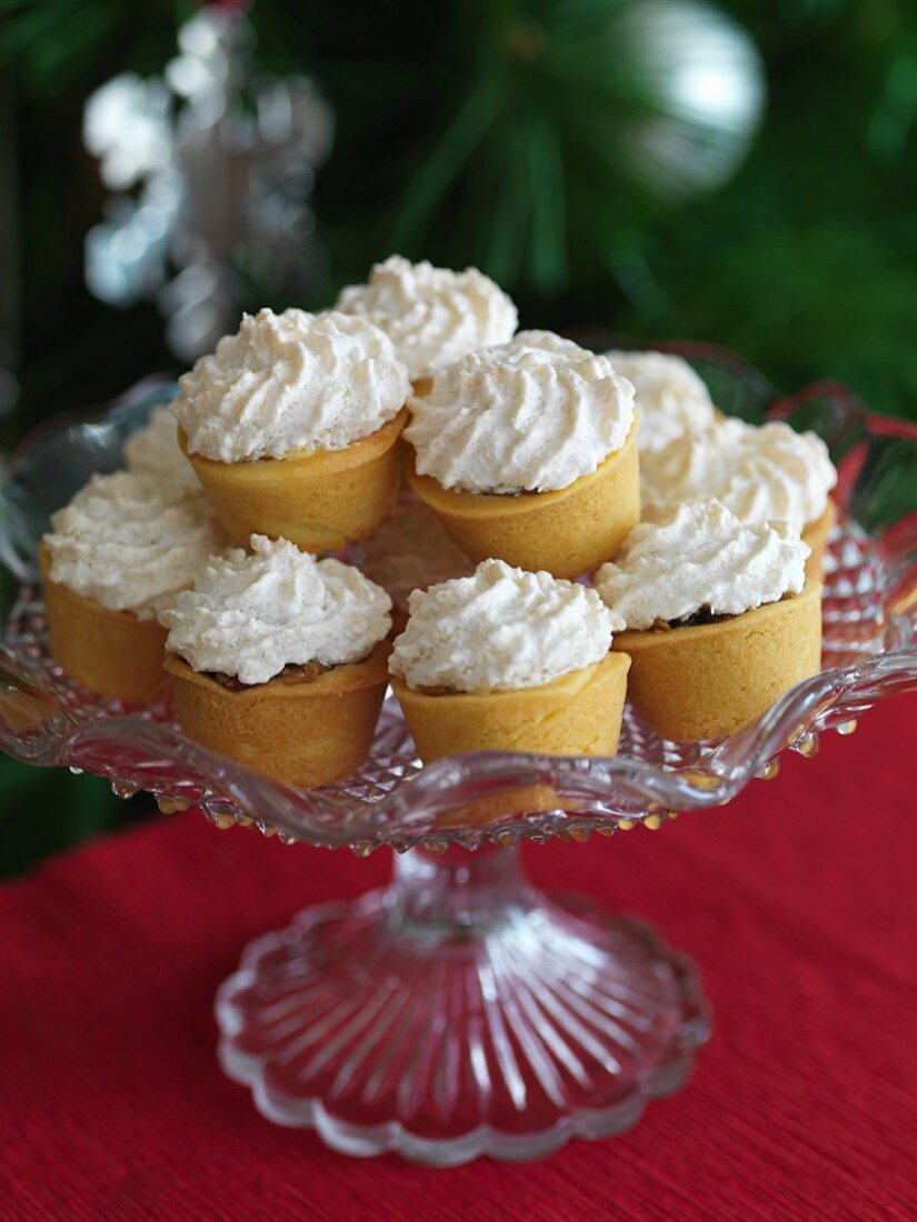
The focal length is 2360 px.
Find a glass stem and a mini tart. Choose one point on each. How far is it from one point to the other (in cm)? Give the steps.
Glass stem: pixel (456, 892), depth ~ 56.2 cm
Mini tart: pixel (524, 713), depth ~ 45.7 cm
Gap in the image plane ~ 4.9 cm
Depth gap = 56.2 - 45.7 = 10.5 cm
Total distance = sqrt(gap in the image plane**2 + depth gap**2) = sqrt(4.9**2 + 10.5**2) = 11.6 cm
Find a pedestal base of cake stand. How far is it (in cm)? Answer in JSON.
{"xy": [459, 1017], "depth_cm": 55.0}
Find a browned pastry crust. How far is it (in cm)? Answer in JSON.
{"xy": [546, 516], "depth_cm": 48.3}
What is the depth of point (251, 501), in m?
0.49
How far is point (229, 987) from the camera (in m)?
0.57
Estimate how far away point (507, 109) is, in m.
0.68
